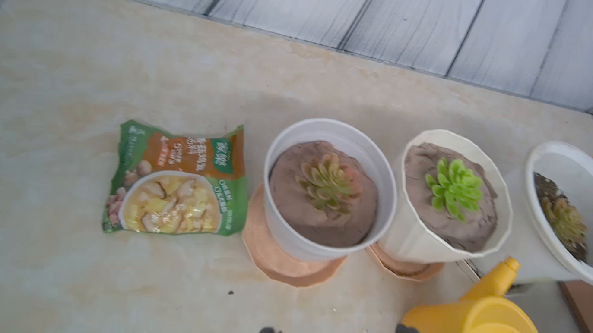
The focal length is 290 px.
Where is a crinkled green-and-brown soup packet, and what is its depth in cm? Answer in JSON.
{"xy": [178, 183], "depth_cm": 32.9}
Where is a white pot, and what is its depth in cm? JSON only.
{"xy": [333, 131], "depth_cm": 31.2}
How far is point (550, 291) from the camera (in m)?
0.450
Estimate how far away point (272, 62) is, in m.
0.467
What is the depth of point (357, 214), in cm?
28.5
